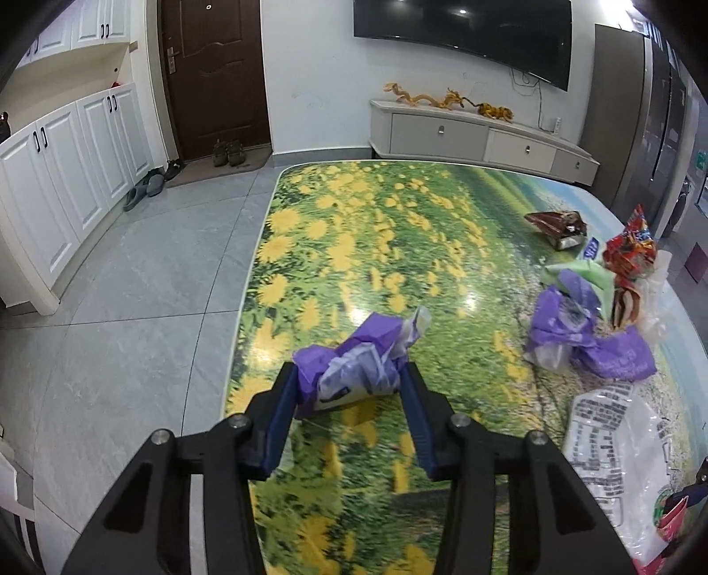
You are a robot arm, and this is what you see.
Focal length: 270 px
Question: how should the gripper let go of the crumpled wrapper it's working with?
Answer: Lower it close to the drop spot before opening the jaws, since light film can drift or cling.

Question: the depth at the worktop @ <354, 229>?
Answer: 233 mm.

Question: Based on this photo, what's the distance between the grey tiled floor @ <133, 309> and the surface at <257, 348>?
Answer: 983 mm.

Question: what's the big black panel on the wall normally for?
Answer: It's a TV, used for watching shows and videos.

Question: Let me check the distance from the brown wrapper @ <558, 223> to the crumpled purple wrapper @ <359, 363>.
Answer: 249 mm.

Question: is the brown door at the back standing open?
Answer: No, it's shut.

